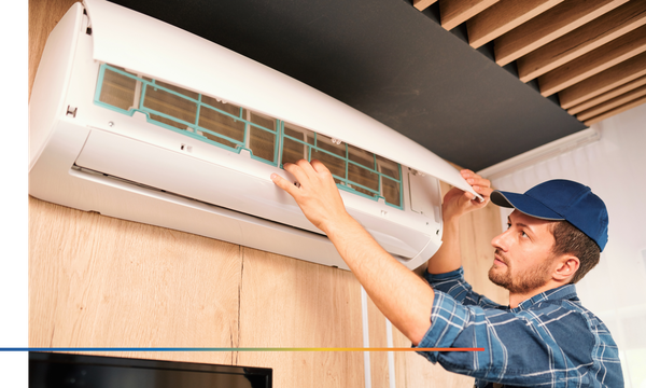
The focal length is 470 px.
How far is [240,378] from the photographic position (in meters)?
1.06

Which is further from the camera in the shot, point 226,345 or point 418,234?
point 418,234

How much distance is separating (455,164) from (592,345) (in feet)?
4.09

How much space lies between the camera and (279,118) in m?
1.00

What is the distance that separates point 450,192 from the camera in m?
1.69

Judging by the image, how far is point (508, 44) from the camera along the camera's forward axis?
4.72ft

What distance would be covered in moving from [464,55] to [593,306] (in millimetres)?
1119

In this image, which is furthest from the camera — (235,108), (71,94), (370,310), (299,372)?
(370,310)

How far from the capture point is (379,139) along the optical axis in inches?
46.9

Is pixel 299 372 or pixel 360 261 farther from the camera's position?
pixel 299 372

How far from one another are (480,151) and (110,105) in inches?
61.0

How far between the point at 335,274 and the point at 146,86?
845mm

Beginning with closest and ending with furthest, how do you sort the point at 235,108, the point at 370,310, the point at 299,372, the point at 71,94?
the point at 71,94, the point at 235,108, the point at 299,372, the point at 370,310

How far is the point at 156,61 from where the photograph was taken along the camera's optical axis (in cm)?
87

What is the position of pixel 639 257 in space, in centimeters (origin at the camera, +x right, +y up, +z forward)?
(116, -23, 174)

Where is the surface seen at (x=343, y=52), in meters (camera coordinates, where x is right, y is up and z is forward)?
(0.06, 0.41, 1.36)

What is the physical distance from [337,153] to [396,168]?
247 millimetres

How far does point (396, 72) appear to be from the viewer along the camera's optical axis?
4.80 feet

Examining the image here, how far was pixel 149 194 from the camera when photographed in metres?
1.05

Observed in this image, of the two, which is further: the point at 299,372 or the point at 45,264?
the point at 299,372

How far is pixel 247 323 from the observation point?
1.26 m

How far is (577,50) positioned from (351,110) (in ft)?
2.58

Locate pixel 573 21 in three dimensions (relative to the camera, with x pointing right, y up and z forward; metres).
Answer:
(0.71, 0.49, 1.33)
